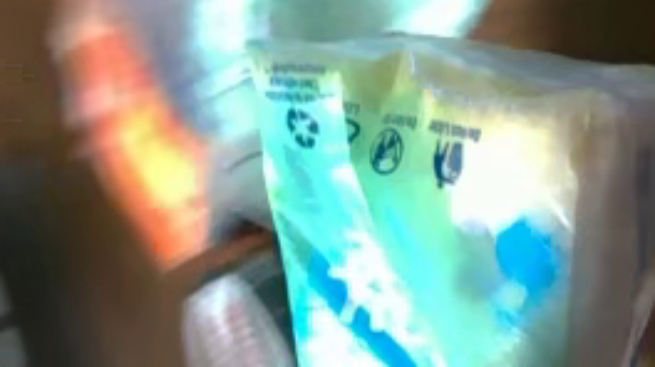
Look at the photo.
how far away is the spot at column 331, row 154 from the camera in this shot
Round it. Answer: It's about 10 centimeters away.
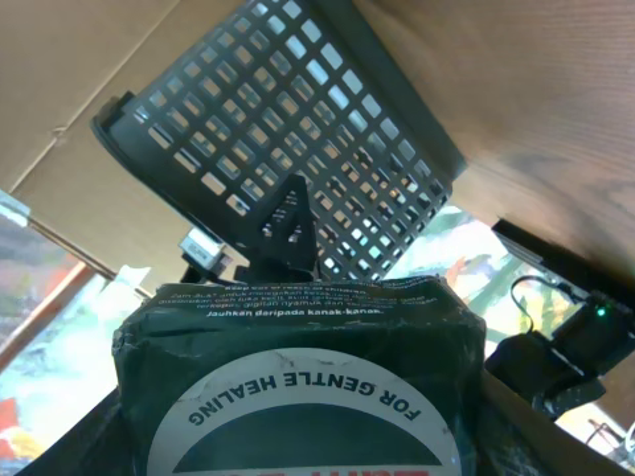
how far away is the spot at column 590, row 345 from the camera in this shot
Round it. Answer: It's about 49 centimeters away.
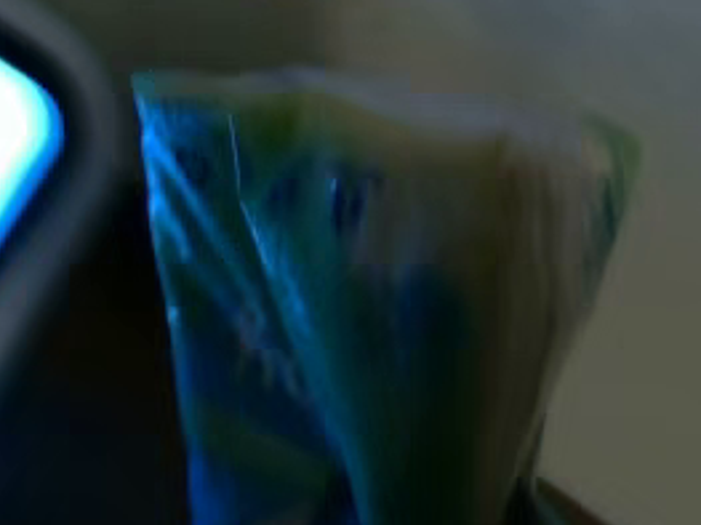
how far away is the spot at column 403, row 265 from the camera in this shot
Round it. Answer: It's about 9 centimeters away.
